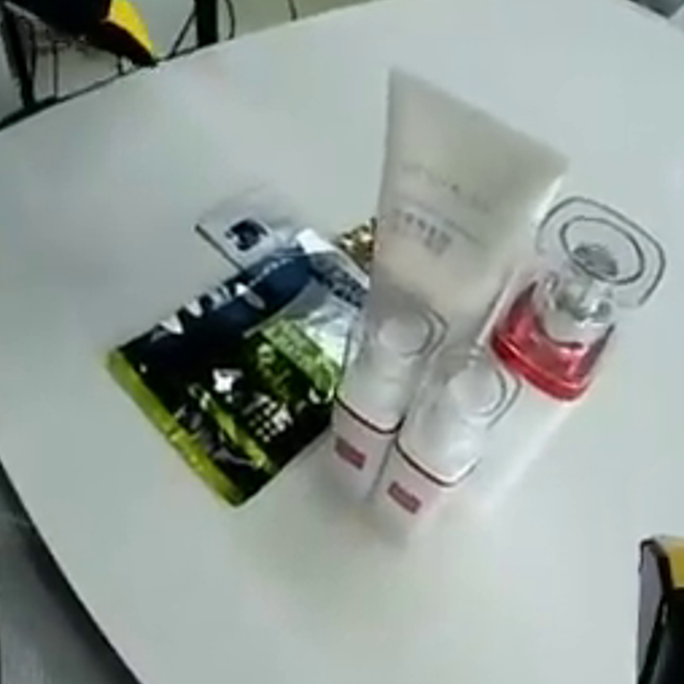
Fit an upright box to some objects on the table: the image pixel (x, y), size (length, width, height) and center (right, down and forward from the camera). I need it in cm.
1. white squeeze tube: [464, 195]; [5.7, 5.6, 18.0]; [1.5, 0.5, 21.2] cm
2. small white bottle: [442, 440]; [3.1, 2.8, 12.1]; [3.2, 5.4, 21.6] cm

